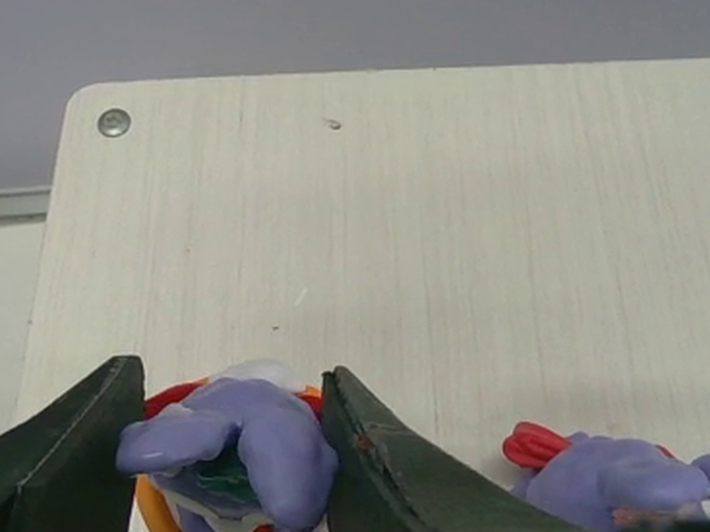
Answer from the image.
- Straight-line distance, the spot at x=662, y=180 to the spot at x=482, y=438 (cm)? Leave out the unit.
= 10.5
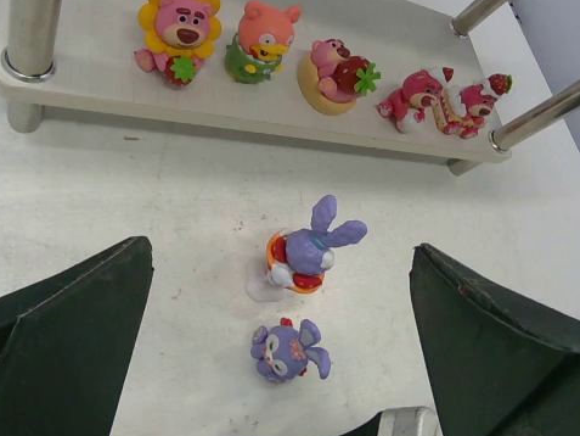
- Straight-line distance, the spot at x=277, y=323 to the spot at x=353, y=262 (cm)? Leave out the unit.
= 10.0
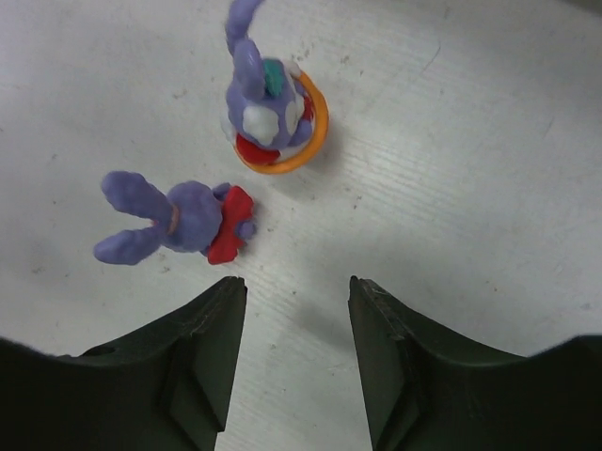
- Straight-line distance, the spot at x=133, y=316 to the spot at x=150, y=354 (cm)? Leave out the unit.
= 18.5
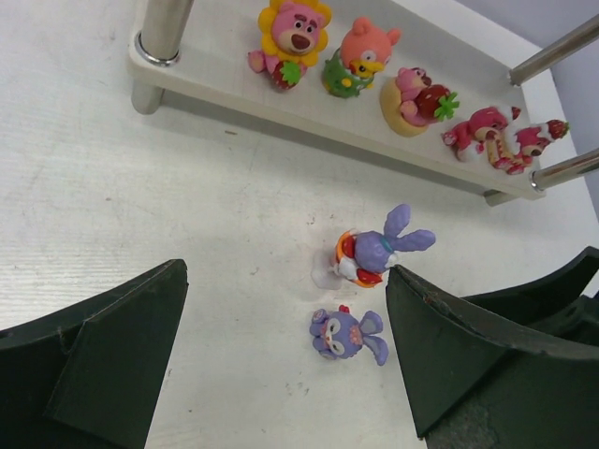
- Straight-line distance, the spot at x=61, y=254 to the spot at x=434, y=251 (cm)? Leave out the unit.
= 37.0
